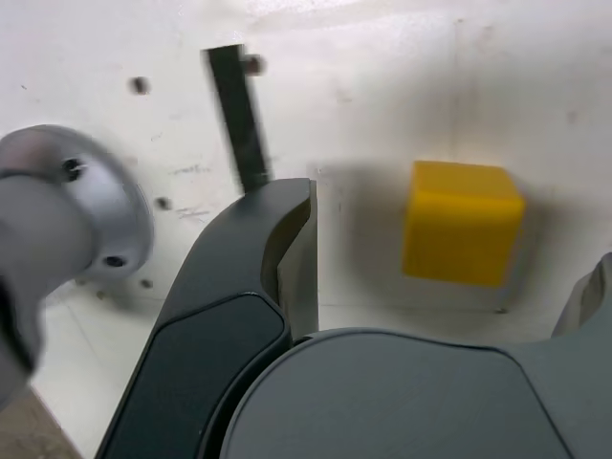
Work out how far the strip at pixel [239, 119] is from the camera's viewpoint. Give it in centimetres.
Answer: 18.5 cm
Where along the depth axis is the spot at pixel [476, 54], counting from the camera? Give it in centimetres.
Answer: 15.0 cm
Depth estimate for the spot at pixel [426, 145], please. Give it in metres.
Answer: 0.172 m
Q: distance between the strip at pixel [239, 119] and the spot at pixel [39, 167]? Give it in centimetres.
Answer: 11.5 cm
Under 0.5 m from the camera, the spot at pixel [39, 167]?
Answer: yes
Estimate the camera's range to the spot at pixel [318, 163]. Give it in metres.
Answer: 0.187 m
